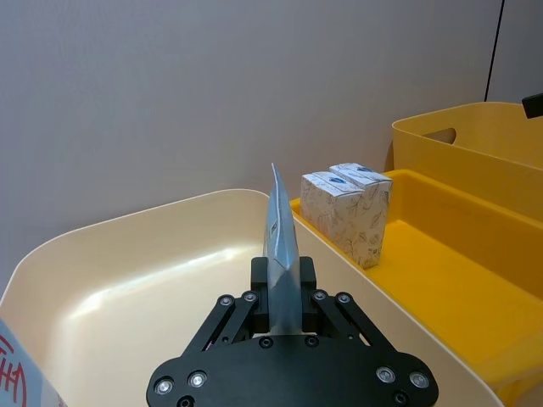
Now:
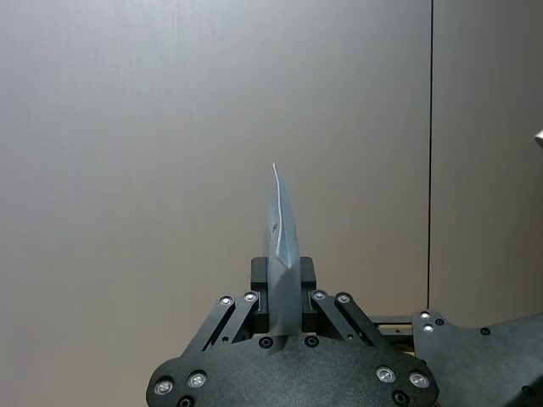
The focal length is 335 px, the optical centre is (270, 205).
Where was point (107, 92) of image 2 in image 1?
out of view
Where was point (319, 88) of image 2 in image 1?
out of view
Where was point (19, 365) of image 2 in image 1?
[17, 148]
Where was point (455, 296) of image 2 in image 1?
[519, 78]
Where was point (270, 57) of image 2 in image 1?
out of view
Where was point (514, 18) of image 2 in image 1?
out of view
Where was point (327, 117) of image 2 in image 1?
out of view
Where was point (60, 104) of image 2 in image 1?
out of view
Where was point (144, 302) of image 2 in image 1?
[149, 71]
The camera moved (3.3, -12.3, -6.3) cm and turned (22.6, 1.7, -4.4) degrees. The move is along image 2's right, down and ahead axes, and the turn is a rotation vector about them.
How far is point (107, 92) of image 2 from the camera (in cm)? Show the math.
Match in image 1: out of view, so can't triangulate
Estimated depth: about 36.6 cm
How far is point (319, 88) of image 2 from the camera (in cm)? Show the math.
Match in image 1: out of view, so can't triangulate
Estimated depth: about 47.0 cm
